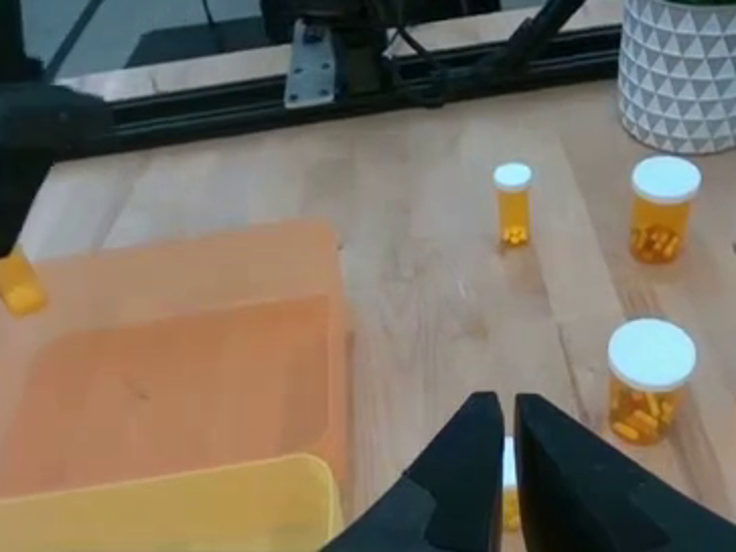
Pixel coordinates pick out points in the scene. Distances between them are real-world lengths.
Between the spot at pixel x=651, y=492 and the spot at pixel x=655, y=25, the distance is 49.8 centimeters.
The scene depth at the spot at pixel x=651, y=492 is 6.6 centimeters.
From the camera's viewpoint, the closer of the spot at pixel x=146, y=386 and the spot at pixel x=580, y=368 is the spot at pixel x=580, y=368.
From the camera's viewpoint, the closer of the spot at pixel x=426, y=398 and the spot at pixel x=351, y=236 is the spot at pixel x=426, y=398.
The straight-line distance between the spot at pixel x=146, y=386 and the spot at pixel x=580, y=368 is 29.4 centimeters.
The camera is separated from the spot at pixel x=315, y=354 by 45.9 centimeters.
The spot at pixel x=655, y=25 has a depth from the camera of 47.7 centimeters.
